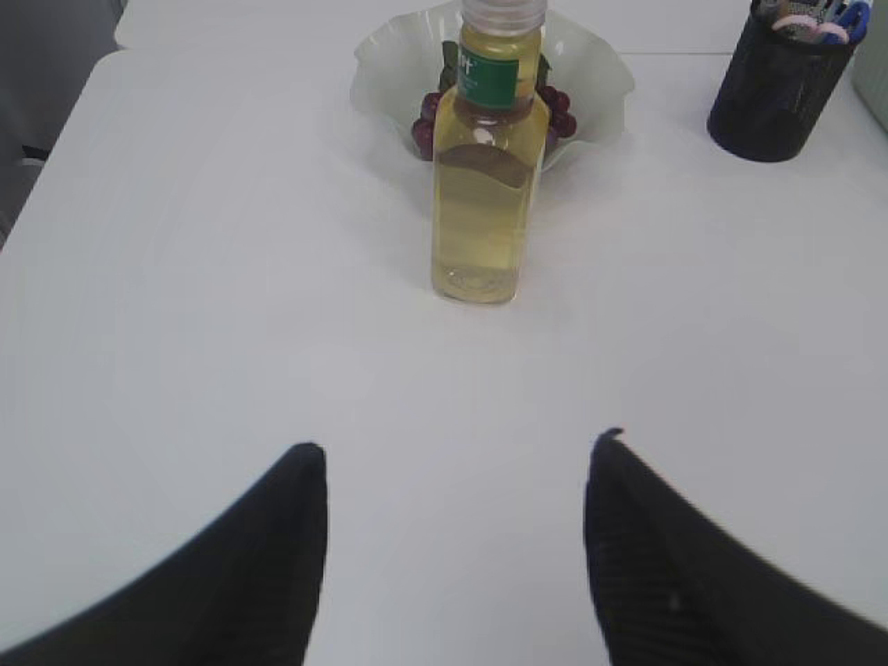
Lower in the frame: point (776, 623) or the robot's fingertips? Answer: point (776, 623)
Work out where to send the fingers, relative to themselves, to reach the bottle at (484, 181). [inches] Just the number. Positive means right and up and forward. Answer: (1, 0, 11)
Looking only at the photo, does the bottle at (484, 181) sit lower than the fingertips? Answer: no
